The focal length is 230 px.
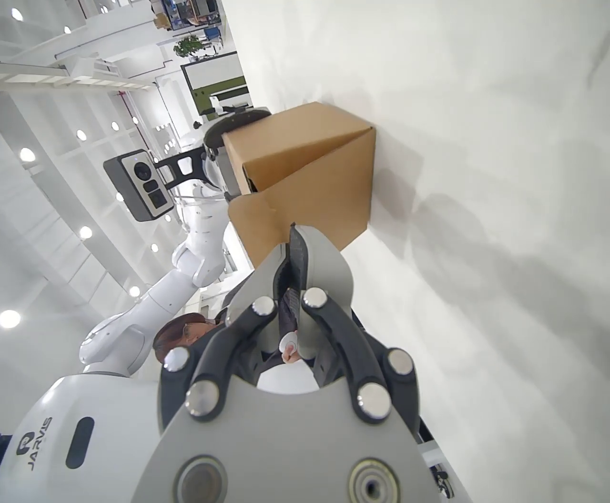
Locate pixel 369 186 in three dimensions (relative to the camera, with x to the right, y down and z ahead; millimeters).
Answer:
(50, -37, 151)

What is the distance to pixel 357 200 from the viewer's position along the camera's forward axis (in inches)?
5.94

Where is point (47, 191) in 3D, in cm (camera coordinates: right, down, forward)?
(-463.8, -95.2, 398.5)

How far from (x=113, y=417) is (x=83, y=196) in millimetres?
5615

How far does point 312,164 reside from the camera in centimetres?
11.9

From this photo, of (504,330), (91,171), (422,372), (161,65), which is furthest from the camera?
(161,65)

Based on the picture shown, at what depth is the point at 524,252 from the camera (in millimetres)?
66

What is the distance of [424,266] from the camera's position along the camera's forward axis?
125mm

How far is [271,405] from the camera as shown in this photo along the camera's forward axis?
56mm

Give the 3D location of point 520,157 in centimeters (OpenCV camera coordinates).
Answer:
(6.4, -2.4, 5.8)

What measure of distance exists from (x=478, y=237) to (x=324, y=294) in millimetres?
63

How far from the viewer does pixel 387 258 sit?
0.170m

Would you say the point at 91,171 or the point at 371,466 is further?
the point at 91,171

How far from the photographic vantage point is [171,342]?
767 mm

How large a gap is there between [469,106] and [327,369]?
0.100m

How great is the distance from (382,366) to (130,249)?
248.52 inches

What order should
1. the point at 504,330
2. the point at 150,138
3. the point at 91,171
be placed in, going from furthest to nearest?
1. the point at 150,138
2. the point at 91,171
3. the point at 504,330

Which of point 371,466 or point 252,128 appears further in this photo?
point 252,128

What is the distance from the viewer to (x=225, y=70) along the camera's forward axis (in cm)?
131.3

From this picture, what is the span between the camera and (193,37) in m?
4.089

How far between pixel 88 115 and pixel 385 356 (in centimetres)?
723.2

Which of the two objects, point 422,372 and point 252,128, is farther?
point 422,372

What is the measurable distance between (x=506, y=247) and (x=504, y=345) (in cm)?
4.5
